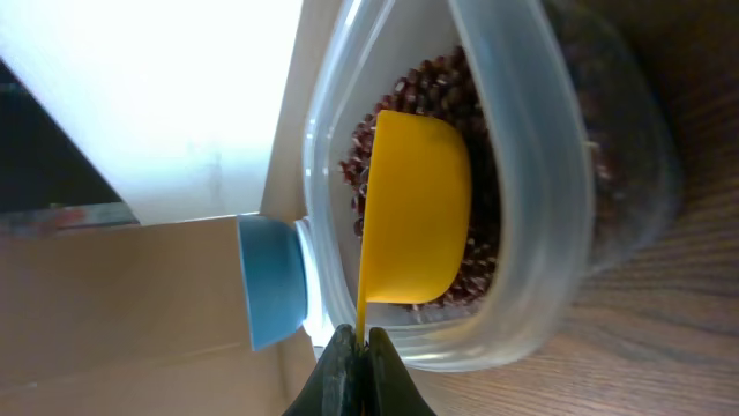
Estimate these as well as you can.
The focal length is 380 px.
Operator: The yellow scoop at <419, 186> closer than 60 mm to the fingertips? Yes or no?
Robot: Yes
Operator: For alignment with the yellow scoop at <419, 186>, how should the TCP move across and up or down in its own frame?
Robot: Right 15 mm, then up 33 mm
